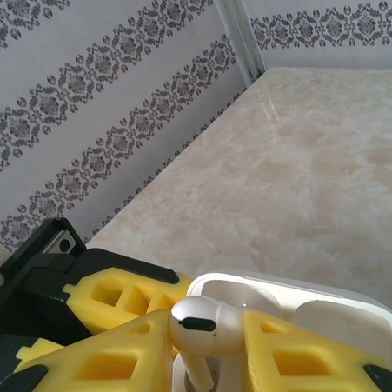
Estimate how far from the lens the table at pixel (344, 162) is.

0.472m, roughly.

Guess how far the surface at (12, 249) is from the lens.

0.602m from the camera.

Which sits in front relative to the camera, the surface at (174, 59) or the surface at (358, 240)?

The surface at (358, 240) is nearer the lens.

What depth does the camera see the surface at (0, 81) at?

Roughly 0.524m from the viewpoint.

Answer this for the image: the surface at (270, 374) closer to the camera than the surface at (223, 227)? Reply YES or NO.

YES

